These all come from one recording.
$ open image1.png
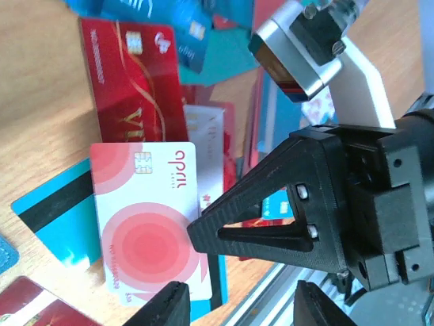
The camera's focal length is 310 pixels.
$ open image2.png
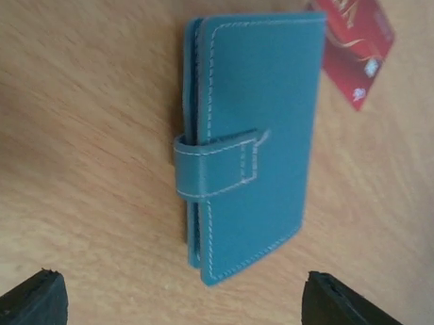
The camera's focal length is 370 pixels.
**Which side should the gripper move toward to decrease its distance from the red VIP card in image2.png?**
right

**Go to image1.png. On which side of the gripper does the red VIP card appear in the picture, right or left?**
left

